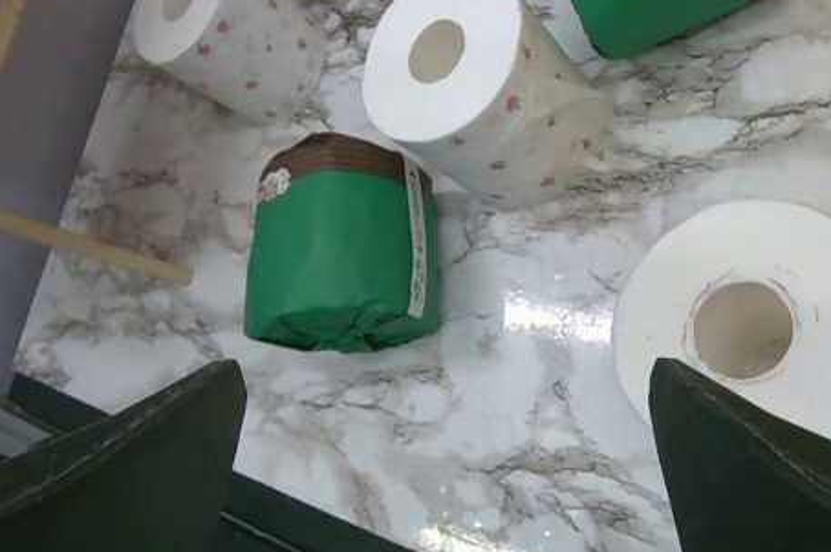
If the white roll at (x=473, y=86) is nudged a bit to the right in the camera view, does the horizontal gap between it and the green-wrapped paper towel roll at (x=343, y=267) shrink? Return JSON.
=> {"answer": "no"}
For someone facing the camera, would it be right to tell them the white roll at (x=473, y=86) is on their right compared to the green-wrapped paper towel roll at (x=343, y=267)? Return JSON.
=> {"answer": "no"}
In top-left-origin pixel coordinates, is the y of the green-wrapped paper towel roll at (x=343, y=267) minus the y of the white roll at (x=473, y=86) negative or positive? Return JSON.
=> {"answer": "positive"}
